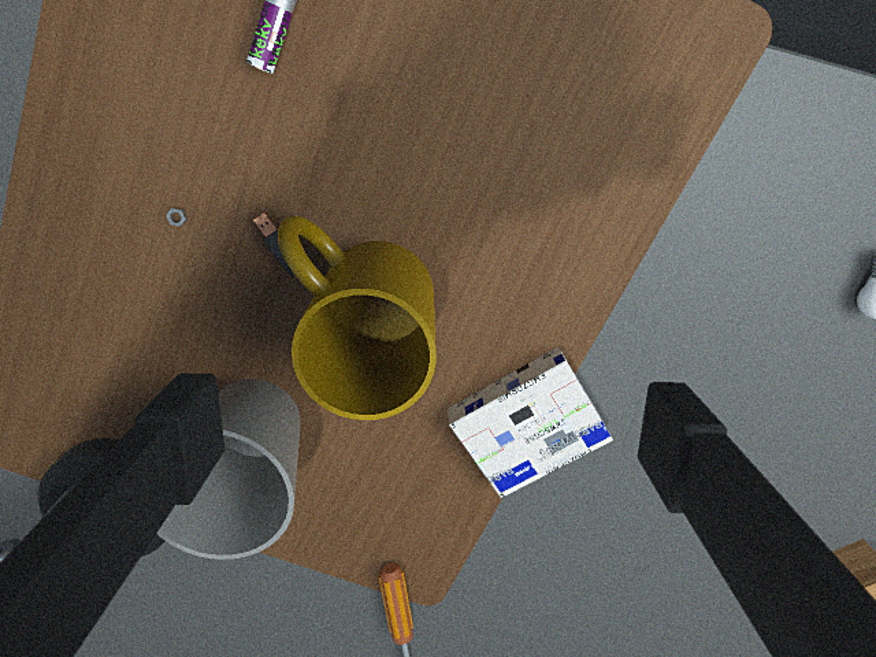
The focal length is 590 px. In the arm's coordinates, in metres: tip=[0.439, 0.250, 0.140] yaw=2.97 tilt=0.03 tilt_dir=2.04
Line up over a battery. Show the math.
Battery: at (270, 34)
Spot straight below the gripper: (428, 220)
Offset right in the picture ≈ -0.082 m
Offset up in the picture ≈ 0.096 m
Picture right, in the arm's axes = (cos(yaw), sin(yaw)) = (cos(2.97), sin(2.97)) = (-0.985, 0.171)
Picture up, in the arm's axes = (-sin(yaw), cos(yaw)) = (-0.171, -0.985)
Move = offset right × picture right + offset up × picture up = -0.082 × (-0.985, 0.171) + 0.096 × (-0.171, -0.985) = (0.064, -0.109) m
Target = tip + move = (0.439, 0.250) + (0.064, -0.109) = (0.503, 0.141) m
Length of the move = √(0.064² + (-0.109)²) = 0.126 m
Lined up to begin with (within 0.02 m)? 0.126 ≥ 0.02, so no
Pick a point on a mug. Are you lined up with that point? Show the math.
Mug: at (362, 334)
Spot straight below the gripper: (428, 220)
Offset right in the picture ≈ -0.041 m
Offset up in the picture ≈ -0.072 m
Picture right, in the arm's axes = (cos(yaw), sin(yaw)) = (cos(2.97), sin(2.97)) = (-0.985, 0.171)
Picture up, in the arm's axes = (-sin(yaw), cos(yaw)) = (-0.171, -0.985)
Move = offset right × picture right + offset up × picture up = -0.041 × (-0.985, 0.171) + (-0.072) × (-0.171, -0.985) = (0.053, 0.064) m
Target = tip + move = (0.439, 0.250) + (0.053, 0.064) = (0.492, 0.314) m
Length of the move = √(0.053² + 0.064²) = 0.083 m
Lined up (within 0.02 m)? 0.083 ≥ 0.02, so no
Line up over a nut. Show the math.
Nut: at (173, 219)
Spot straight below the gripper: (428, 220)
Offset right in the picture ≈ -0.149 m
Offset up in the picture ≈ -0.001 m
Picture right, in the arm's axes = (cos(yaw), sin(yaw)) = (cos(2.97), sin(2.97)) = (-0.985, 0.171)
Picture up, in the arm's axes = (-sin(yaw), cos(yaw)) = (-0.171, -0.985)
Move = offset right × picture right + offset up × picture up = -0.149 × (-0.985, 0.171) + (-0.001) × (-0.171, -0.985) = (0.147, -0.024) m
Target = tip + move = (0.439, 0.250) + (0.147, -0.024) = (0.586, 0.226) m
Length of the move = √(0.147² + (-0.024)²) = 0.149 m
Lined up to begin with (within 0.02 m)? 0.149 ≥ 0.02, so no
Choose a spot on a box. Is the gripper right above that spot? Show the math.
Box: at (529, 423)
Spot straight below the gripper: (428, 220)
Offset right in the picture ≈ 0.065 m
Offset up in the picture ≈ -0.125 m
Picture right, in the arm's axes = (cos(yaw), sin(yaw)) = (cos(2.97), sin(2.97)) = (-0.985, 0.171)
Picture up, in the arm's axes = (-sin(yaw), cos(yaw)) = (-0.171, -0.985)
Move = offset right × picture right + offset up × picture up = 0.065 × (-0.985, 0.171) + (-0.125) × (-0.171, -0.985) = (-0.043, 0.134) m
Target = tip + move = (0.439, 0.250) + (-0.043, 0.134) = (0.396, 0.384) m
Length of the move = √((-0.043)² + 0.134²) = 0.141 m
Lined up (within 0.02 m)? 0.141 ≥ 0.02, so no
